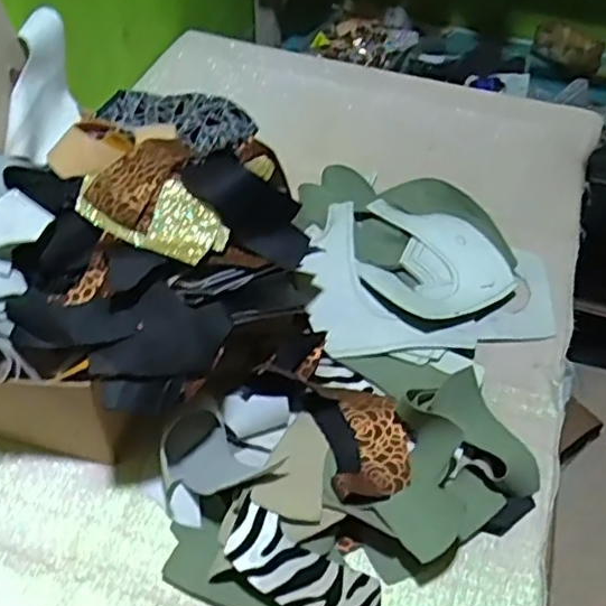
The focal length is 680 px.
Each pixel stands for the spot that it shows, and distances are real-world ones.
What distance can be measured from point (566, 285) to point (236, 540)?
17.23 inches

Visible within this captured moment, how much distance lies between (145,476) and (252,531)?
124 millimetres

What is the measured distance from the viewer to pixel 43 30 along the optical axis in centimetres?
65.9

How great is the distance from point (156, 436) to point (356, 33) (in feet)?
2.809

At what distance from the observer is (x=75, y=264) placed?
0.547 meters

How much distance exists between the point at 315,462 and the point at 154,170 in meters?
0.269

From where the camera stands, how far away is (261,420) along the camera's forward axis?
1.881 ft

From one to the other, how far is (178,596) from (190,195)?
304 millimetres

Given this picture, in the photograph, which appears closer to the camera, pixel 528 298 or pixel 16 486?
pixel 16 486

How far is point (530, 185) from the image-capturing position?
0.874 meters

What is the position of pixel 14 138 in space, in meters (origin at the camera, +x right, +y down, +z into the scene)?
(-0.272, -0.155, 0.641)

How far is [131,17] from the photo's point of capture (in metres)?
0.832

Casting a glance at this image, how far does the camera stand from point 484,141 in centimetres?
85.5

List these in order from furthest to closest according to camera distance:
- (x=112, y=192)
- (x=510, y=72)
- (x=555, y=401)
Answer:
(x=510, y=72)
(x=555, y=401)
(x=112, y=192)

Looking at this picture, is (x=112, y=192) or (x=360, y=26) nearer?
(x=112, y=192)

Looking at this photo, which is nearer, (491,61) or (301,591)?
(301,591)

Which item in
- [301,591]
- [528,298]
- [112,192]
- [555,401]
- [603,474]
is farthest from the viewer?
[603,474]

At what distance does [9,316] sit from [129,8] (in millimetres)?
487

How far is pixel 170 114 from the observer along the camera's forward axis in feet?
2.113

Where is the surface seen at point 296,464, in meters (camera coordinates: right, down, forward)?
(-0.005, 0.128, 0.541)

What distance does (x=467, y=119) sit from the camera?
2.916ft

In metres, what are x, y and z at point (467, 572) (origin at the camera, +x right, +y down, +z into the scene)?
(0.125, 0.206, 0.522)

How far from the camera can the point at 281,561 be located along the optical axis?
0.493 m
